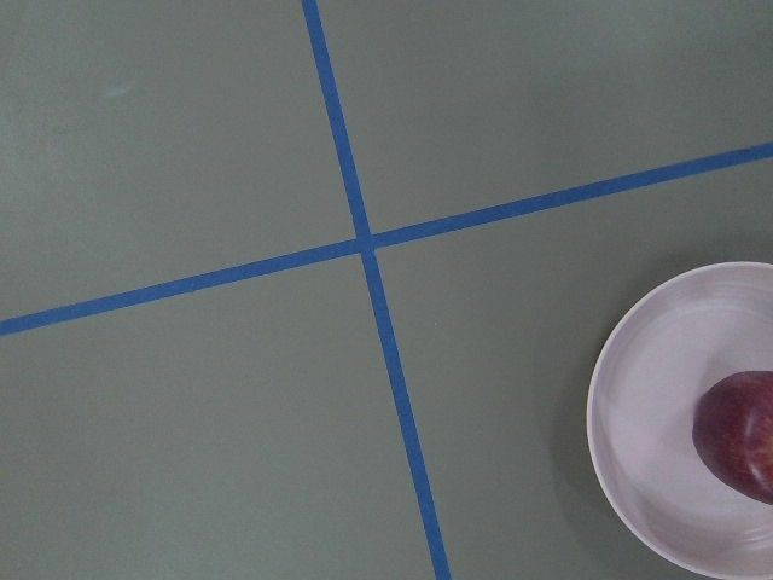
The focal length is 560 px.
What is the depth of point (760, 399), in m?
0.317
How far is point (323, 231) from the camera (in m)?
0.385
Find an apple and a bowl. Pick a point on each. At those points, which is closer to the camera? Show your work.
Apple: pixel (733, 411), depth ~ 32.4 cm
Bowl: pixel (702, 329), depth ~ 37.3 cm
Depths: 32.4 < 37.3
Answer: apple
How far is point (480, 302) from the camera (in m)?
0.383
